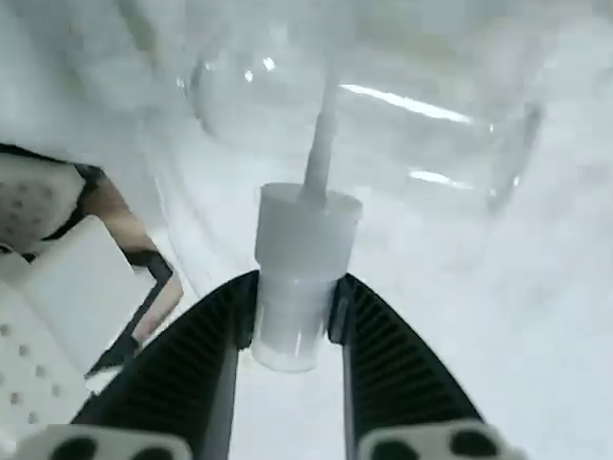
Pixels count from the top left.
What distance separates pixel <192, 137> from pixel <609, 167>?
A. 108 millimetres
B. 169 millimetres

B.

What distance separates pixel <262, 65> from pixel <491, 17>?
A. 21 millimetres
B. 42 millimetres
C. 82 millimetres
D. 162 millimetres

C.

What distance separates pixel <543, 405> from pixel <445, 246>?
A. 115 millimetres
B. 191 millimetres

A.

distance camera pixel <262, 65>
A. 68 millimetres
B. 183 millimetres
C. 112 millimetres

B.

